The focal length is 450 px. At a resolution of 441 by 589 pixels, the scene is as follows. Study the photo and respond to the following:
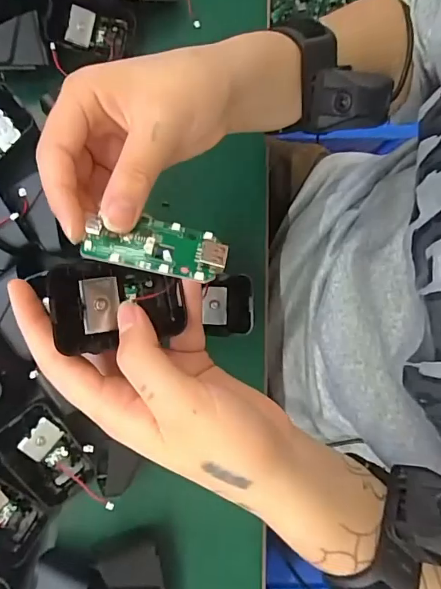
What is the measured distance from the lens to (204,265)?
202mm

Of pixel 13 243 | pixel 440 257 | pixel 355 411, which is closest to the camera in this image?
pixel 440 257

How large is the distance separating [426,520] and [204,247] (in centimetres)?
15.9

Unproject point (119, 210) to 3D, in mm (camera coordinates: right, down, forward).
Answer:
(-48, -39, 198)

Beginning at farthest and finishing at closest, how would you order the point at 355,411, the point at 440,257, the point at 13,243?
1. the point at 355,411
2. the point at 13,243
3. the point at 440,257

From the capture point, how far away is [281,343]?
0.436m

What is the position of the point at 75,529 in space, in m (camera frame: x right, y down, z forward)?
(-0.112, 0.171, 0.338)

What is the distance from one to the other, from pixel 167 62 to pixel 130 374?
15.4 cm

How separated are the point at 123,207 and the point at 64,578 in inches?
9.66

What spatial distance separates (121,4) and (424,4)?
0.215m

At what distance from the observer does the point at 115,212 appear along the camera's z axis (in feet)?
0.646

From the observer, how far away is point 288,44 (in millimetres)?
269

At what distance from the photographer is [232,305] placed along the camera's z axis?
0.330m

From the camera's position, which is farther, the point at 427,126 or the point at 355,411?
the point at 355,411

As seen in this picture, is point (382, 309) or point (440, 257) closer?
point (440, 257)

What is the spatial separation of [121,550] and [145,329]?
7.38 inches

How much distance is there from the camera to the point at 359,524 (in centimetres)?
24.3

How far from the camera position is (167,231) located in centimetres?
21.0

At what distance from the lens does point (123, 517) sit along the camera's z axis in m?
0.341

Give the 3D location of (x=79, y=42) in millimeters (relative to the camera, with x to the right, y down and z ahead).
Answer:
(-120, -212, 348)

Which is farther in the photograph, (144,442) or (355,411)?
(355,411)

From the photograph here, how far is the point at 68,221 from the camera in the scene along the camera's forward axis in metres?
0.191

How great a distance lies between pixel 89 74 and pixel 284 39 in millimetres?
126
